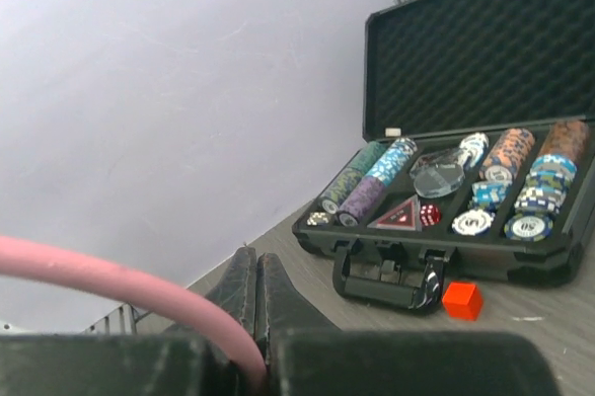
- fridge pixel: Not in view.
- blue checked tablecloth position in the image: No blue checked tablecloth visible.
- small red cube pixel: 462,300
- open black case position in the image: 490,57
